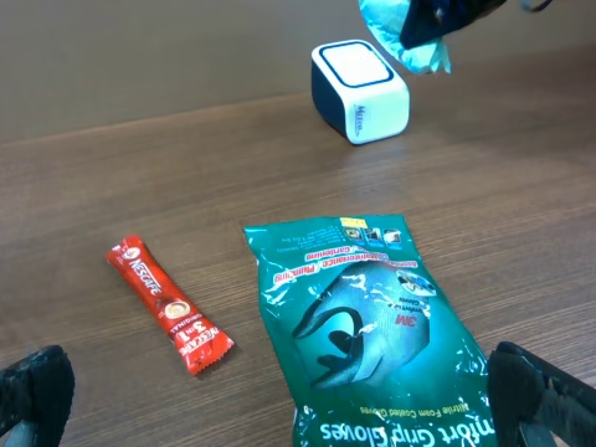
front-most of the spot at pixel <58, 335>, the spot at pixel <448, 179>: The spot at pixel <58, 335>.
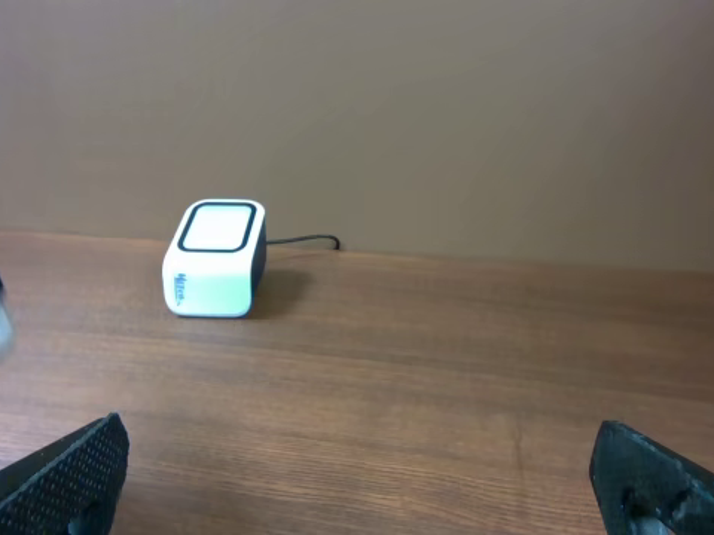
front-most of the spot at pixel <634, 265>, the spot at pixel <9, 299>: The spot at pixel <9, 299>.
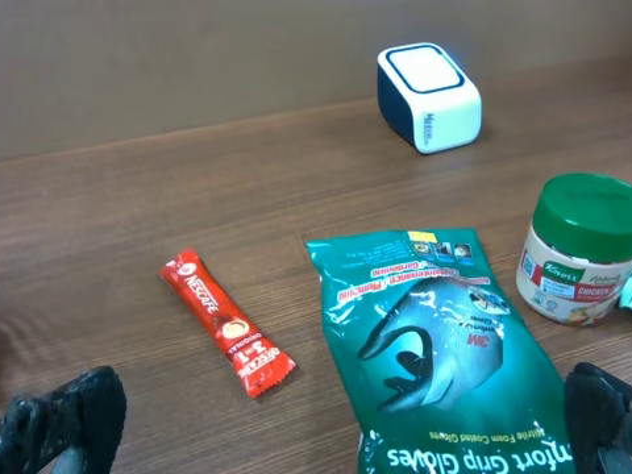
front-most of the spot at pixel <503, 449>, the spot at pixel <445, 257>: The spot at pixel <503, 449>.
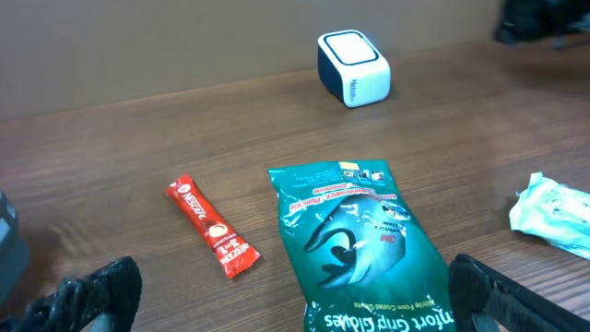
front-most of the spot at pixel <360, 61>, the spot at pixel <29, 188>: The spot at pixel <29, 188>.
